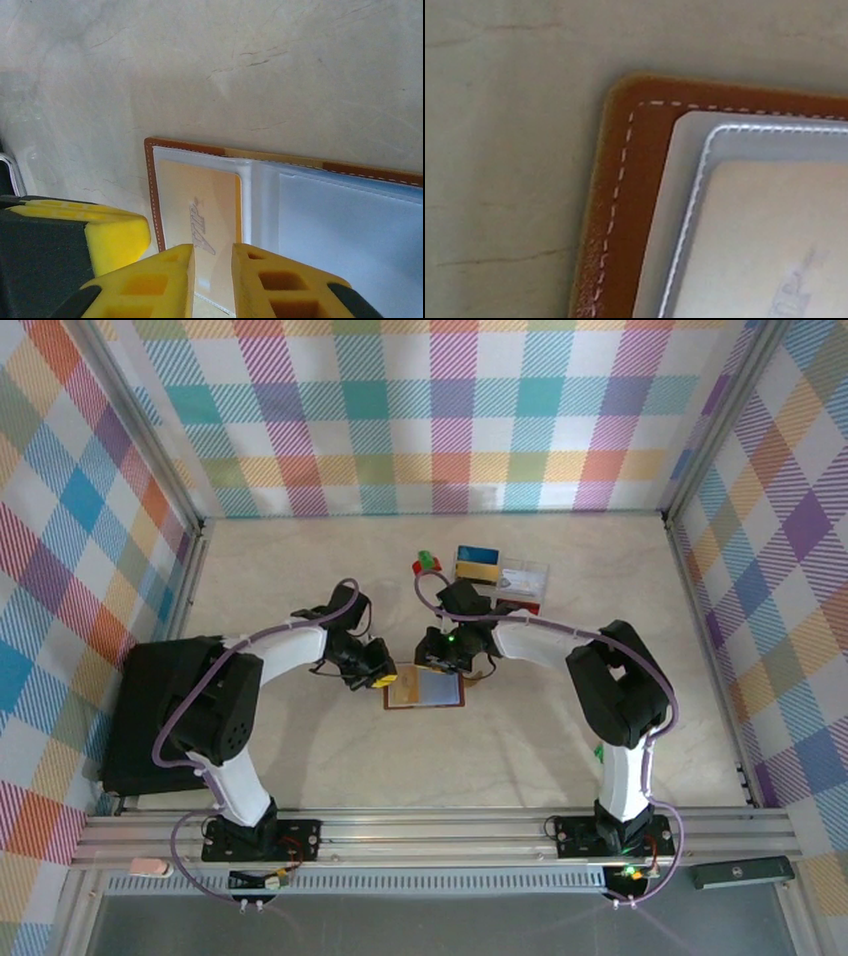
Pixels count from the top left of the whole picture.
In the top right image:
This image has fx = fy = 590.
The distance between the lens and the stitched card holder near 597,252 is 93 millimetres.
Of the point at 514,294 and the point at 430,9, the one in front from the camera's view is the point at 430,9.
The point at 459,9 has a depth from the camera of 73 millimetres.
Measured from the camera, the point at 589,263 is 94 millimetres away.
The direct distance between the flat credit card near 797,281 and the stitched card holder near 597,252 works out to 42 millimetres.
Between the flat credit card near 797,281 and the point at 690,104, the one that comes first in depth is the point at 690,104.
